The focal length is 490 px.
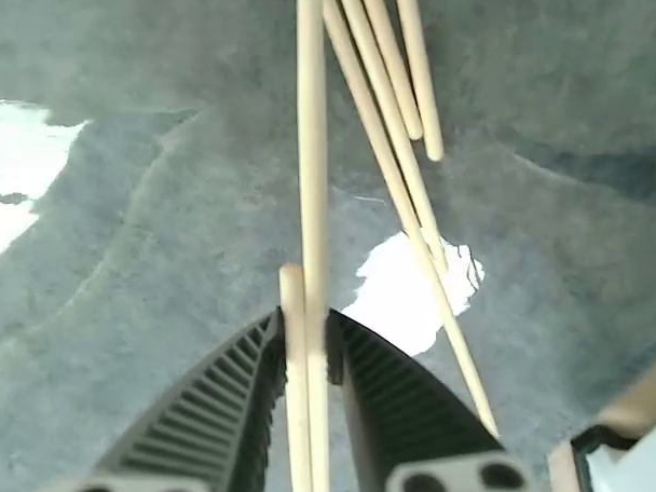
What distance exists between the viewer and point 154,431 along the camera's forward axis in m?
0.09

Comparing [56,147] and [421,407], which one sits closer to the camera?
[421,407]

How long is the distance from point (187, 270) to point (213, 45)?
0.281 ft

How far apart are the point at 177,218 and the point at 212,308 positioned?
40 millimetres

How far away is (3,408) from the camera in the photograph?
0.757 feet

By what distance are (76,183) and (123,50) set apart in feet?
0.18

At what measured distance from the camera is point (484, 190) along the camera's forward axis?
17.8cm

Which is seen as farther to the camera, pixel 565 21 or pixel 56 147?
pixel 56 147

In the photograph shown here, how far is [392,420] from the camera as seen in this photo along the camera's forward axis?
90mm

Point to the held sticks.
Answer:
(309, 148)

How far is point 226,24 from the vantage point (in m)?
0.16

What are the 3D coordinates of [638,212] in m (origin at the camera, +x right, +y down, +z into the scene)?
(0.113, -0.012, 0.178)

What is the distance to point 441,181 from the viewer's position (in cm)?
17.8

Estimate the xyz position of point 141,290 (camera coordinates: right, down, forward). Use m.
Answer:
(-0.077, 0.018, 0.202)

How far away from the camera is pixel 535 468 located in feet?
0.73

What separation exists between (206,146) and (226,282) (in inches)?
2.16

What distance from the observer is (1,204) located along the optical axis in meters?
0.19

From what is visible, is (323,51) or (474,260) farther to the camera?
(474,260)
